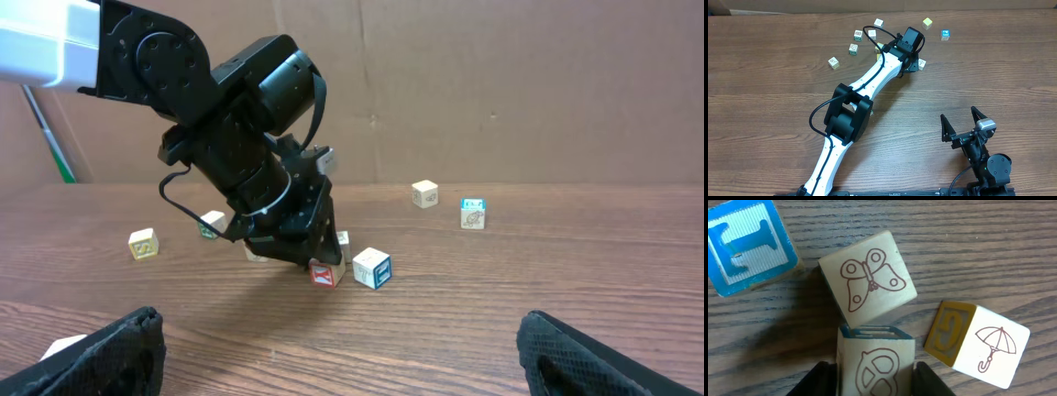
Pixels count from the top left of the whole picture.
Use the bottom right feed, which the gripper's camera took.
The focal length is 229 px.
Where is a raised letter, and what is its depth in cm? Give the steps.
Pixel: (739, 241)
Endpoints: (718, 254), (770, 230)
Span in pixels = √((770 − 718)² + (254 − 230)²) = 57 px
Physical span ≈ 1.9 cm
Distance from the camera = focal length × physical span / span in pixels = 229 × 1.9 / 57 = 7.6 cm
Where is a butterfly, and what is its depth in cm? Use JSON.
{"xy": [867, 282], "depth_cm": 8.7}
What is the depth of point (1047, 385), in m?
0.141
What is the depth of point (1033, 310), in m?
0.137
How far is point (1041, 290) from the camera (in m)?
0.137
